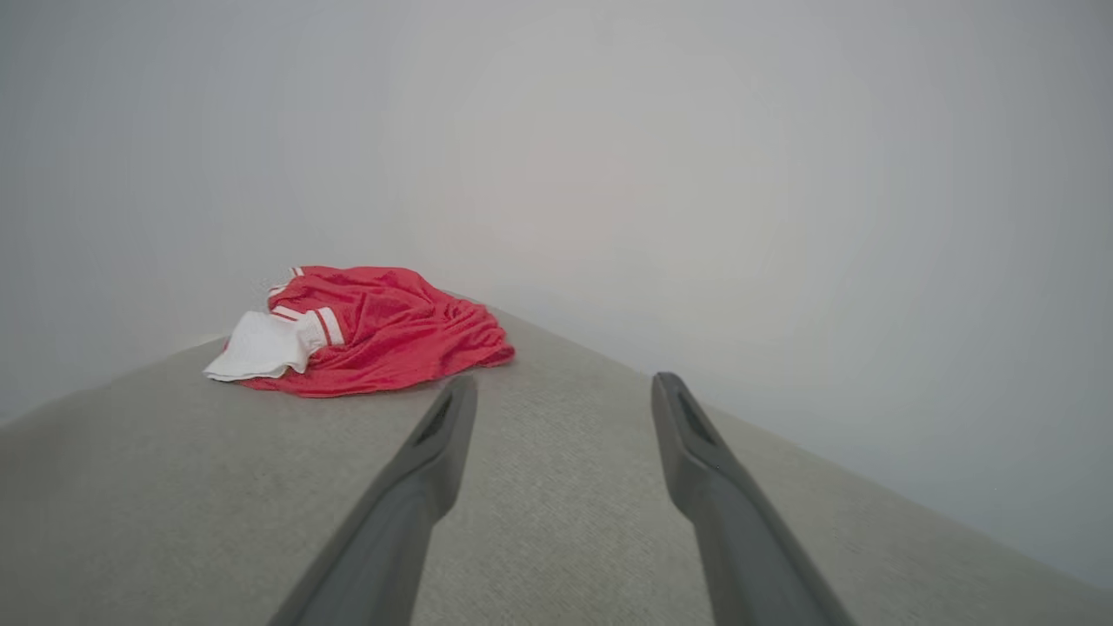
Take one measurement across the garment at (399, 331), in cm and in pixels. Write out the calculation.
Actual span: about 21.8 cm
Edges: (267, 331), (503, 331)
Apparent span = 503 - 267 = 236 px
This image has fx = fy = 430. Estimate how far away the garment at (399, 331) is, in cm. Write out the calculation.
Depth = focal length * actual span / apparent span = 430 * 21.8 / 236 = 39.7 cm
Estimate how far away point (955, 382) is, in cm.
39.2
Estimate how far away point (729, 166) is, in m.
0.45
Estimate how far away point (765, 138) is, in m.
0.42
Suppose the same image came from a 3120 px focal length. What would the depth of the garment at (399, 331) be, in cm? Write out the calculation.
Depth = focal length * actual span / apparent span = 3120 * 21.8 / 236 = 288.2 cm
